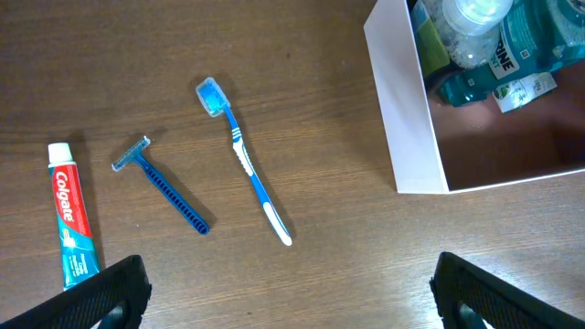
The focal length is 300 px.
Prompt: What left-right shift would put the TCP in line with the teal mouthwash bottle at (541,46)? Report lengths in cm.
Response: 17.6cm to the right, roughly.

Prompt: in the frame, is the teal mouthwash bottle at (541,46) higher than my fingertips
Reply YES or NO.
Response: YES.

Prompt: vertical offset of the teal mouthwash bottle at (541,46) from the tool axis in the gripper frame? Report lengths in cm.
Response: The gripper should go 5.6cm up.

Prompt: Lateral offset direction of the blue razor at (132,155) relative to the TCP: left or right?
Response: The answer is left.

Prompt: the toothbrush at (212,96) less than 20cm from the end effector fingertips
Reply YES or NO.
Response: NO

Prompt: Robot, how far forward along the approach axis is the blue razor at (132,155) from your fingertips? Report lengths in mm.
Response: 197mm in the pointing direction.

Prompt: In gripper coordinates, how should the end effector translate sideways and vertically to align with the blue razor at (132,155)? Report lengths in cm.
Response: It's 16.0cm to the left and 4.9cm down in the gripper's frame.

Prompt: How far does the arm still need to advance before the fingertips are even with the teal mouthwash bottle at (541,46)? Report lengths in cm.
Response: Still 15.4cm.

